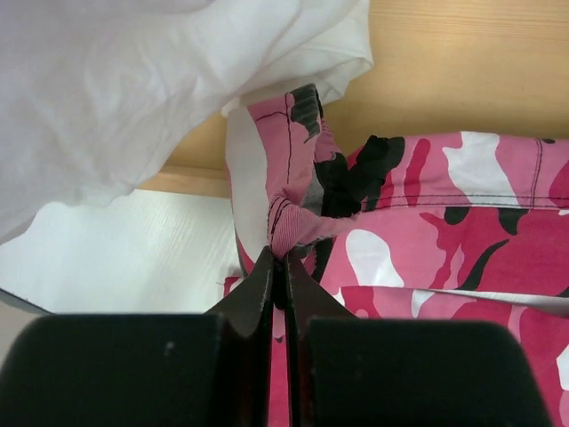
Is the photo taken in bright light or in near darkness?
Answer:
In bright light
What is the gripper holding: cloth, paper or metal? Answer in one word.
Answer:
Cloth
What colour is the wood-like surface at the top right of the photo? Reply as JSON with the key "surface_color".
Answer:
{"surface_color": "tan"}
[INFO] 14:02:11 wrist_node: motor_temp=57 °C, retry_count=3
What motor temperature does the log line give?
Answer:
57 °C
Which sits in front relative to the camera, the point at <105, 47> or the point at <188, 160>?
Answer:
the point at <105, 47>
